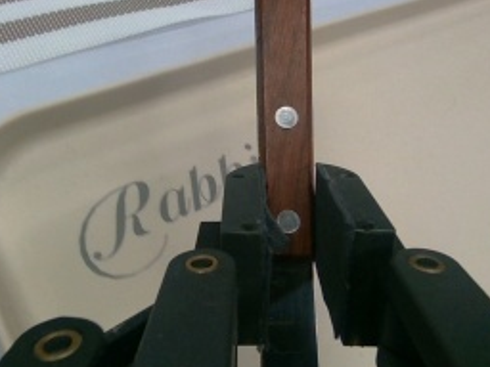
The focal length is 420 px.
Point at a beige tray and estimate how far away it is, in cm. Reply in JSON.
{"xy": [485, 94], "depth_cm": 22.9}
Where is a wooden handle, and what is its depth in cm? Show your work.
Location: (289, 190)
Edge pixels: (259, 111), (311, 110)
Apparent size = √((311 - 259)² + (111 - 110)²) = 52 px
Real size ≈ 1.3 cm
Distance from the camera = focal length · real size / apparent size = 420 · 1.3 / 52 = 10.5 cm
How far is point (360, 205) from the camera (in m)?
0.09
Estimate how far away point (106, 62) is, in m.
0.18
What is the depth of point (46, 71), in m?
0.17
